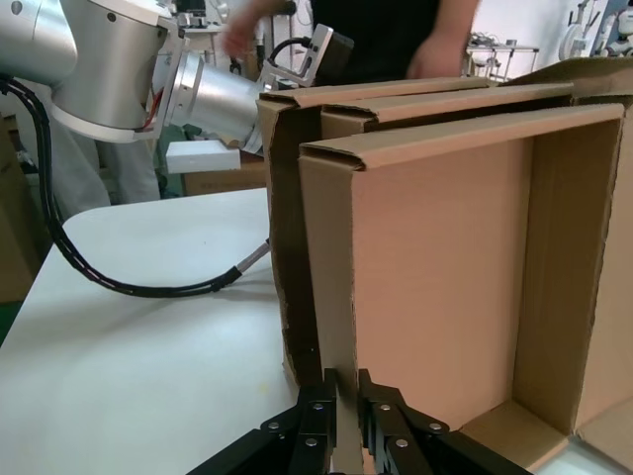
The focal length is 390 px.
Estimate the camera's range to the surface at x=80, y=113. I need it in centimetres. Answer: 31.7 cm
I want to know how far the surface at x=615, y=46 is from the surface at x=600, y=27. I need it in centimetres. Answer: 34.6 cm
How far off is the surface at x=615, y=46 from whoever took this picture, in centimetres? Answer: 477.4 cm
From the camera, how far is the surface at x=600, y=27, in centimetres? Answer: 490.7 cm
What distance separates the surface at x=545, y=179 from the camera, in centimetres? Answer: 25.1 cm
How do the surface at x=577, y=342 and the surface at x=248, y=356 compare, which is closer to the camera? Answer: the surface at x=577, y=342
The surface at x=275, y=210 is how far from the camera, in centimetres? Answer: 24.3 cm
